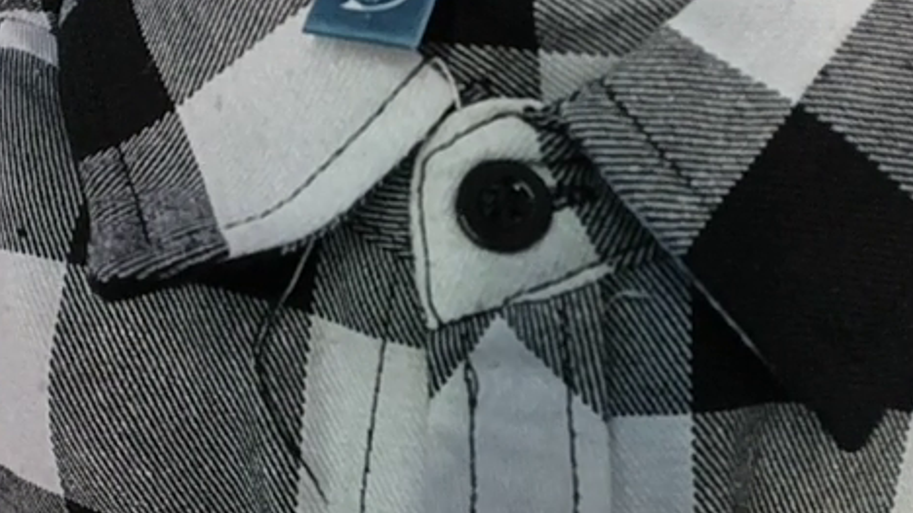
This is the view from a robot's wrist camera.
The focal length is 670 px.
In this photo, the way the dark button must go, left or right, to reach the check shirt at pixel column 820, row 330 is right.
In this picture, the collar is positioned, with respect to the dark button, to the right.
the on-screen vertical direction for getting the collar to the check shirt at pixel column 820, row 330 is down
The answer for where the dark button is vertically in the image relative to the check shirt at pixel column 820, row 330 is up.
